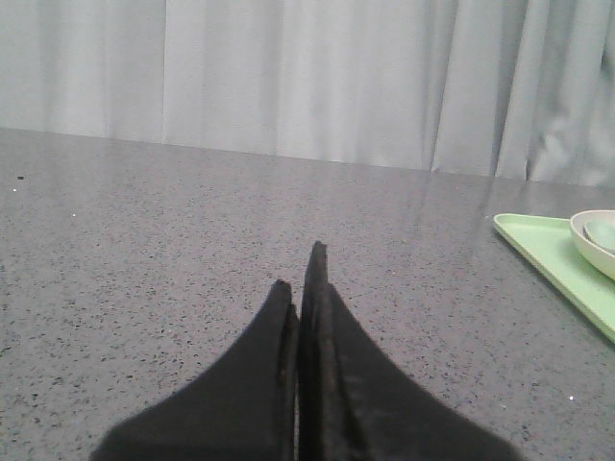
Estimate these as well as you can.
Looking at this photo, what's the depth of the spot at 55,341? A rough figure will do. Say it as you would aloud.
twenty-seven centimetres
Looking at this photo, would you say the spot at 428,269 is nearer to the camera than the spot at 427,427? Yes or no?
no
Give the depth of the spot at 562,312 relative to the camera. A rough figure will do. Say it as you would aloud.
thirty-six centimetres
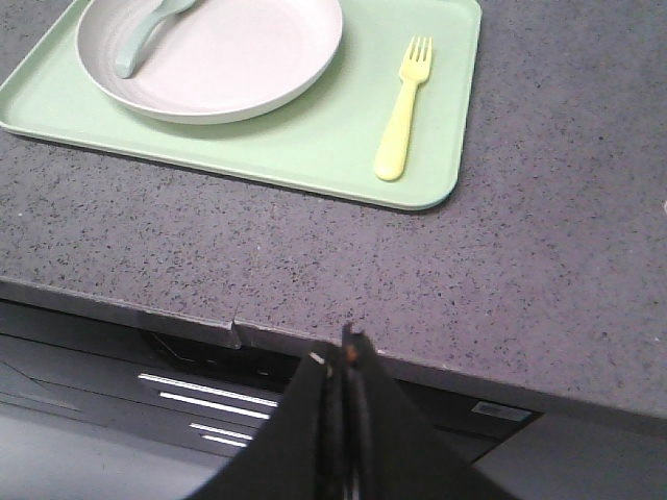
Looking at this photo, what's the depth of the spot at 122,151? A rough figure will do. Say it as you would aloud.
thirty-nine centimetres
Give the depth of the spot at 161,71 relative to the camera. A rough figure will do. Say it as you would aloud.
forty-four centimetres
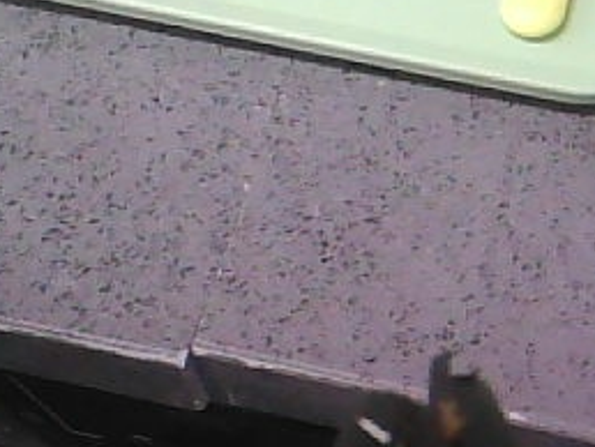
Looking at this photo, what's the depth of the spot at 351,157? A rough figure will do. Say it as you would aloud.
thirty-six centimetres
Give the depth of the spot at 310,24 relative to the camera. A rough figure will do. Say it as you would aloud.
thirty-nine centimetres
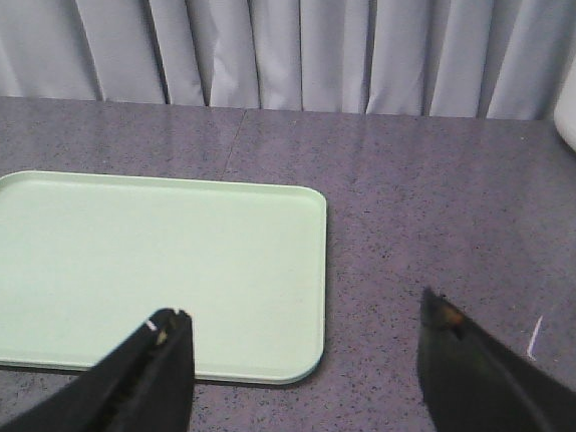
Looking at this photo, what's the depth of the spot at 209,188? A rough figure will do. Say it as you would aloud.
fifty-eight centimetres
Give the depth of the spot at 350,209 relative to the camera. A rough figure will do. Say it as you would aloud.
fifty-six centimetres
